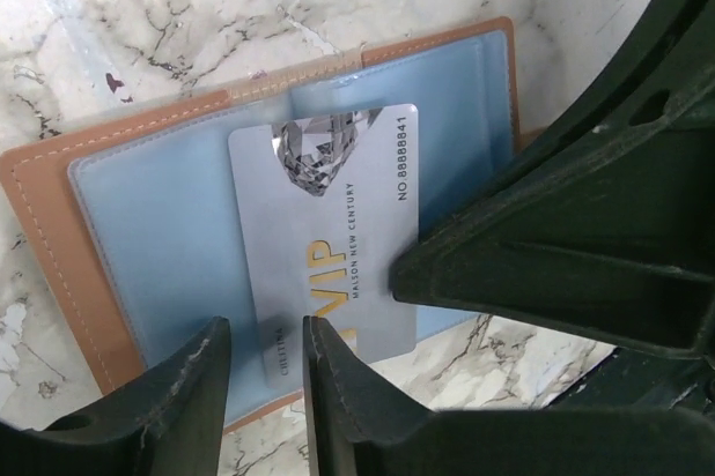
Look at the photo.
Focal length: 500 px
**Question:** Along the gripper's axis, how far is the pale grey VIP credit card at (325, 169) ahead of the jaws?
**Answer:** 3.1 cm ahead.

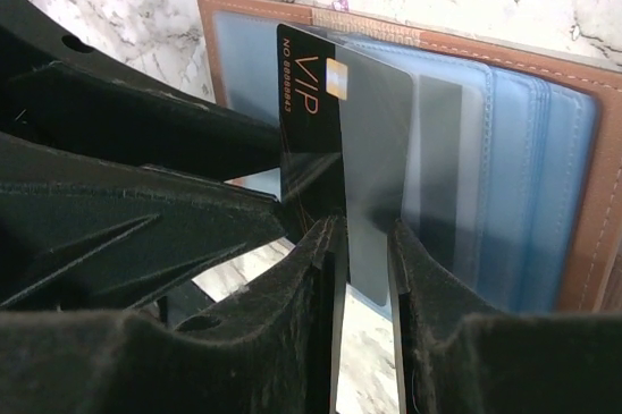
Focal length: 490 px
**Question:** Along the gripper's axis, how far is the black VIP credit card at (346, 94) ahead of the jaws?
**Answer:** 2.6 cm ahead.

